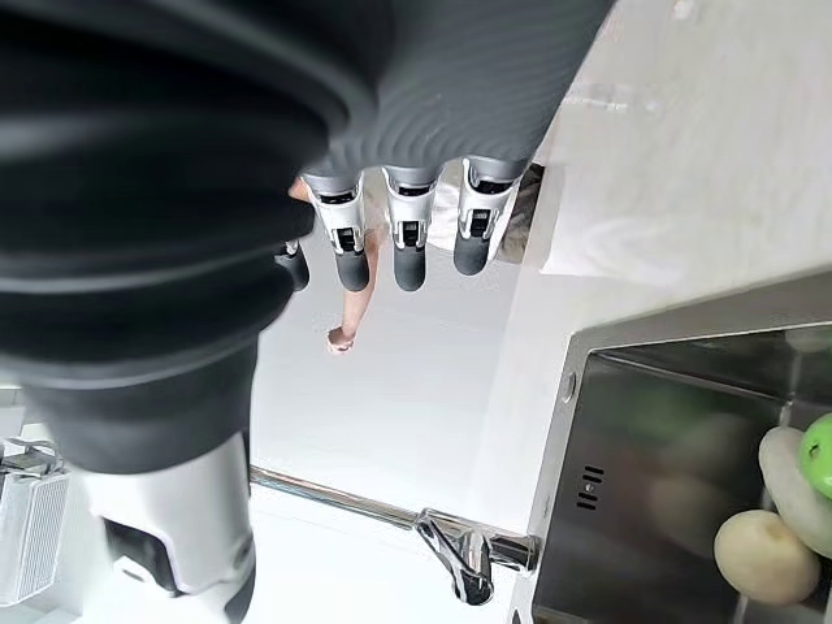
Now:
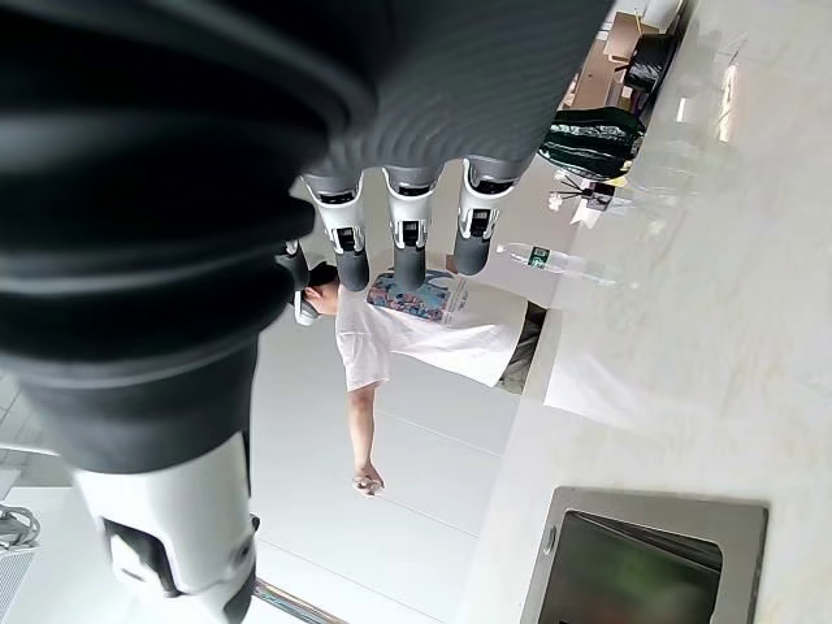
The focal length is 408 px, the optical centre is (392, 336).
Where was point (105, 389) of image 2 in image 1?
on the gripper
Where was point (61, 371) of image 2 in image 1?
on the gripper
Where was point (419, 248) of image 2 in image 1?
on the gripper
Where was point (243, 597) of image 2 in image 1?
on the gripper
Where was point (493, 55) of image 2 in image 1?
on the gripper
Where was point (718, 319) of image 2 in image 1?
out of view
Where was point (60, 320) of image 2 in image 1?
on the gripper
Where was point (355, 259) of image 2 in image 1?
on the gripper
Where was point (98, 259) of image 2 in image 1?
on the gripper
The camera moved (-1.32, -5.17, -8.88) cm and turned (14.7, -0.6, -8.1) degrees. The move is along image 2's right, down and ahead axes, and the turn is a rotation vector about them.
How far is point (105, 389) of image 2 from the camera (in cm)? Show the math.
Same point in image 1: it moves with the camera, so can't triangulate
Depth ≈ 5.0 cm
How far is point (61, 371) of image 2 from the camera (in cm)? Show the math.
Same point in image 1: it moves with the camera, so can't triangulate
Depth ≈ 4.7 cm
